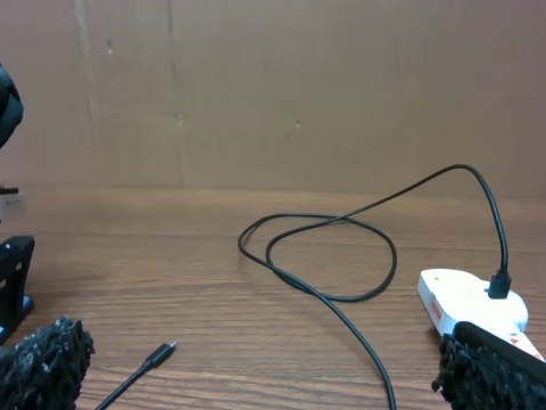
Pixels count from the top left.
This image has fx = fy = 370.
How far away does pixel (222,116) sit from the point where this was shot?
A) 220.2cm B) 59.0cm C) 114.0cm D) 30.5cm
B
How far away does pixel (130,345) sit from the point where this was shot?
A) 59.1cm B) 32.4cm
B
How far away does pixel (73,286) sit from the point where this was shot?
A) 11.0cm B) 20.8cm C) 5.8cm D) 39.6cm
D
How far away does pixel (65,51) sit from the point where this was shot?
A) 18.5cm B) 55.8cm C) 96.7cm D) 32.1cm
B
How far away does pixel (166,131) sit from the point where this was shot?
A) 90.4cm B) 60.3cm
B
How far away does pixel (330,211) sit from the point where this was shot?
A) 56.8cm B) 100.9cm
A
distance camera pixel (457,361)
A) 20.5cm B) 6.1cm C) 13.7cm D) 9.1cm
D
